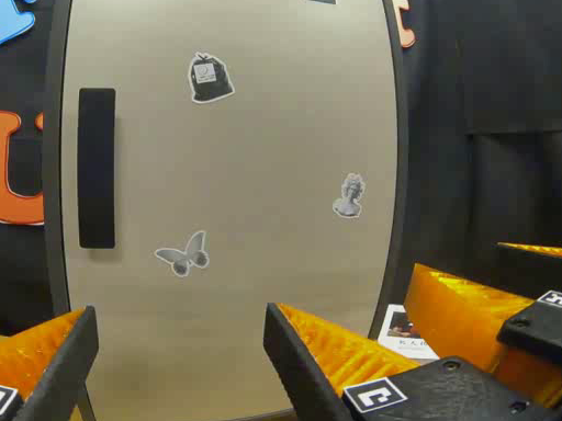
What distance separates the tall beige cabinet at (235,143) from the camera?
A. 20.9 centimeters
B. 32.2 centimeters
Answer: B
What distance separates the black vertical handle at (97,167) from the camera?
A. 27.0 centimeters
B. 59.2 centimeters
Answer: A
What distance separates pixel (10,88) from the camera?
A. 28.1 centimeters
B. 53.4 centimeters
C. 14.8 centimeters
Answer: B
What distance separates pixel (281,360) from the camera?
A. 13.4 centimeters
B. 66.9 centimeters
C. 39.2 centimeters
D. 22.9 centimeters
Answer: A
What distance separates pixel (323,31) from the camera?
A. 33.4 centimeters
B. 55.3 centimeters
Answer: A
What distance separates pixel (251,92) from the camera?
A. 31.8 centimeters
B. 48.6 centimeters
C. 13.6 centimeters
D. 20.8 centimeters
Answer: A
